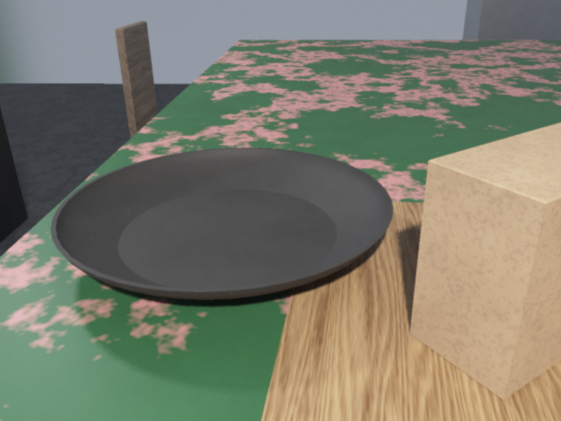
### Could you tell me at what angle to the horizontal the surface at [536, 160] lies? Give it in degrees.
0 deg

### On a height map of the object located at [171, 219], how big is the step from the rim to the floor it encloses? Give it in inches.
1.0 inches

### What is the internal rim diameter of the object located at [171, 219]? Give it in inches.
9.3 inches

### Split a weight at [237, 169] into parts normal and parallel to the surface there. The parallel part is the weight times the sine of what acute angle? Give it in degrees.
32 deg

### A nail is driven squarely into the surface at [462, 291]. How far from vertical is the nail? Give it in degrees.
90 deg

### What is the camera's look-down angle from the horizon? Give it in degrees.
25 deg

